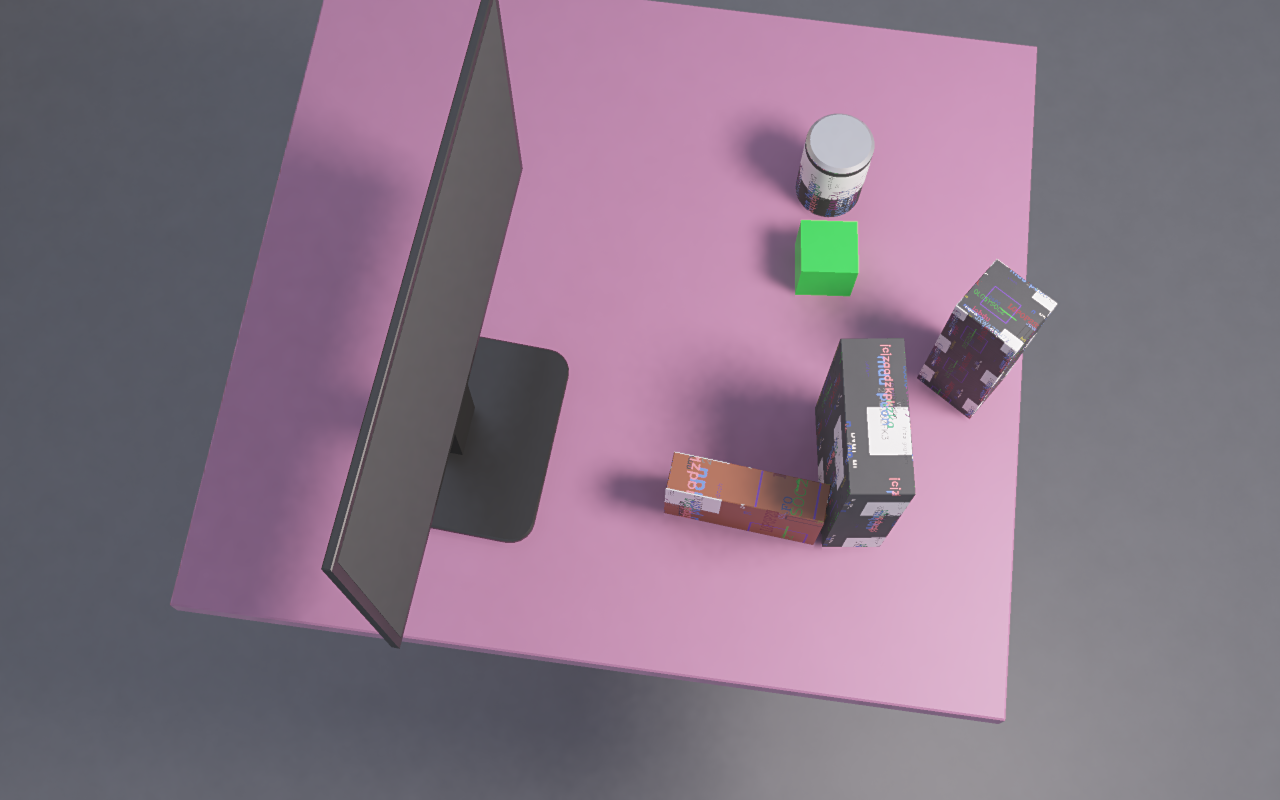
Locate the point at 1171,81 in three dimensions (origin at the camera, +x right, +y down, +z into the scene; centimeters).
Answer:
(98.2, -58.9, 260.2)

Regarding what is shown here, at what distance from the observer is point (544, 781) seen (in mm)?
2167

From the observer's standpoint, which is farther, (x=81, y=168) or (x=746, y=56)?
(x=81, y=168)

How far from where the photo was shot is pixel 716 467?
140.8 cm

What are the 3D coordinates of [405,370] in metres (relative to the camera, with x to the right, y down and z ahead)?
(-0.186, -0.023, 1.117)

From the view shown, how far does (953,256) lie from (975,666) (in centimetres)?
46.1

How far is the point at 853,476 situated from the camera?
1.294 metres

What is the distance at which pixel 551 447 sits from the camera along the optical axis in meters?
1.502

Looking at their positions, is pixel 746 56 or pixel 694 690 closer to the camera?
pixel 746 56

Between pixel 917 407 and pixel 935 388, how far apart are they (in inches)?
1.11

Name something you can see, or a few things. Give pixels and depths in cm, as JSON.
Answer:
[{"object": "monitor", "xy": [438, 367], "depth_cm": 124.0}, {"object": "cube", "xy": [826, 258], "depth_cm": 152.2}]

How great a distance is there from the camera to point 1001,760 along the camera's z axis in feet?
7.161

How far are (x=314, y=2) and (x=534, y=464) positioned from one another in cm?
150.0

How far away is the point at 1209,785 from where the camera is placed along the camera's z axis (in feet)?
7.125

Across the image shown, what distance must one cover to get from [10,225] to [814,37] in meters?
1.547

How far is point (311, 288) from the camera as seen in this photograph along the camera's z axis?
61.93 inches

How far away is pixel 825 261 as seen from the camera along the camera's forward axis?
152.0 cm

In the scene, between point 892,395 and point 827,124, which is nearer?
point 892,395
